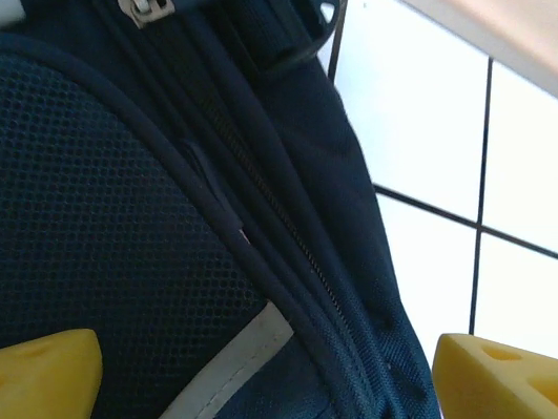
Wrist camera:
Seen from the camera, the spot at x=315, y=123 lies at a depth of 118 mm.
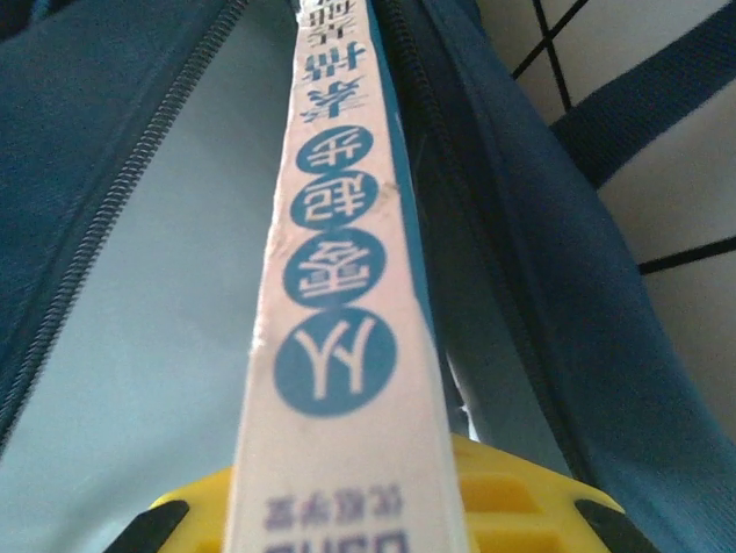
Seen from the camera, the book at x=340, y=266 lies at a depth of 68 mm.
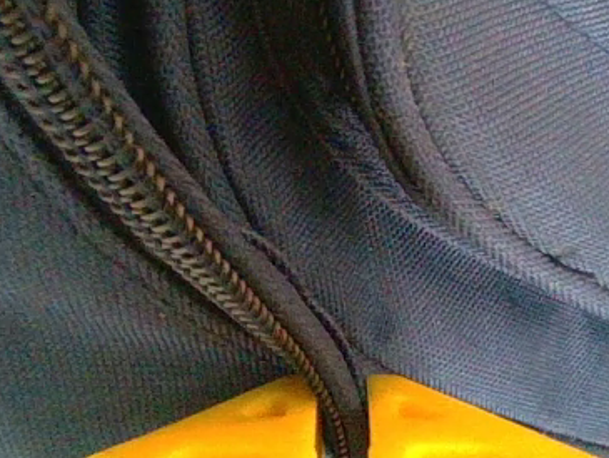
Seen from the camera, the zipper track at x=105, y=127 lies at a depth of 73 mm.
